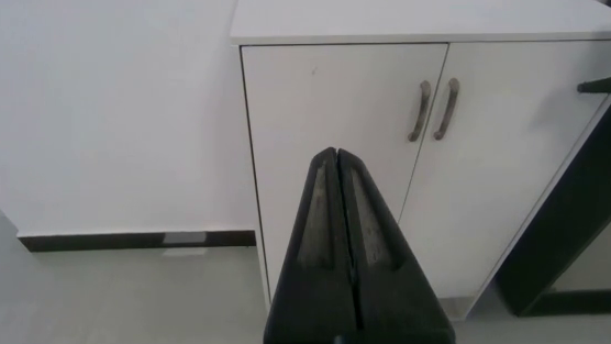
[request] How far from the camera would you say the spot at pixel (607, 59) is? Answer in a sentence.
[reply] I'd estimate 0.504 meters.
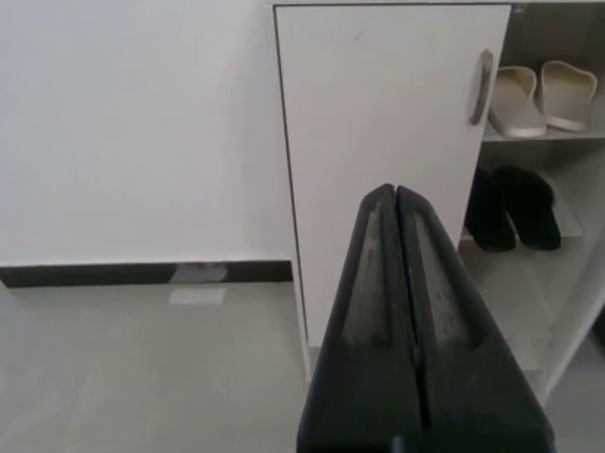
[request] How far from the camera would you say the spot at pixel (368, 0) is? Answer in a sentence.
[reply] I'd estimate 0.507 meters.
